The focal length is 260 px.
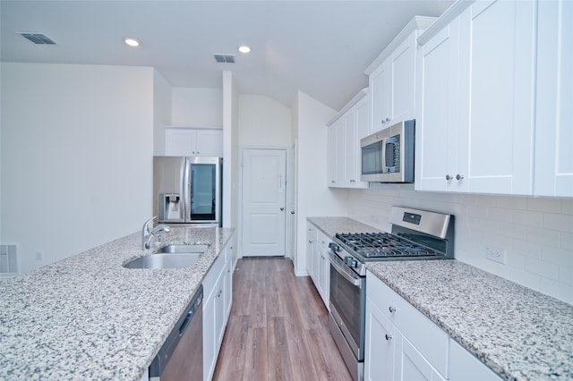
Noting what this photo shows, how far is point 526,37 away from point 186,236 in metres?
2.48

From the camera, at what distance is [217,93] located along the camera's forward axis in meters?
4.38

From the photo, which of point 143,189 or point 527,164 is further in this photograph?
point 143,189

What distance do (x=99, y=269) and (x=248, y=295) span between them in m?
2.08

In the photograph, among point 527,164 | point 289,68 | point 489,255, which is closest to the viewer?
point 527,164

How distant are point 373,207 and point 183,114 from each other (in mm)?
3381

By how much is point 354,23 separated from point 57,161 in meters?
4.00

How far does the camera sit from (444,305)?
3.54 feet

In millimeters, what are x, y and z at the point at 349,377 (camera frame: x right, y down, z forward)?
(460, 1367, 1884)

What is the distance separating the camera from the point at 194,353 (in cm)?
125

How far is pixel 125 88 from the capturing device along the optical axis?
3.54 m

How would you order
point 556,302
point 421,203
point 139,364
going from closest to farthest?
point 139,364 < point 556,302 < point 421,203

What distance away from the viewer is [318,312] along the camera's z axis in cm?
283

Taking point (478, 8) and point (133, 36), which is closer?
point (478, 8)

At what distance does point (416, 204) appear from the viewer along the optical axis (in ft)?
7.19

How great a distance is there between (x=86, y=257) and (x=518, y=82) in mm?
2416

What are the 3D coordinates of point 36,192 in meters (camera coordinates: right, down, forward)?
(-3.35, 0.03, 3.46)

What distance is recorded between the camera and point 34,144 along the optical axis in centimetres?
345

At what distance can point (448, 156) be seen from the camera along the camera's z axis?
1328 millimetres

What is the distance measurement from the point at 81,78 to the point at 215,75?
1.76 metres

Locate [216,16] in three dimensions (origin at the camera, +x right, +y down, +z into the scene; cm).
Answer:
(-67, -165, 245)

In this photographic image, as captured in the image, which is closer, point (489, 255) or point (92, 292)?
point (92, 292)

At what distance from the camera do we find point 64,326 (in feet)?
2.83
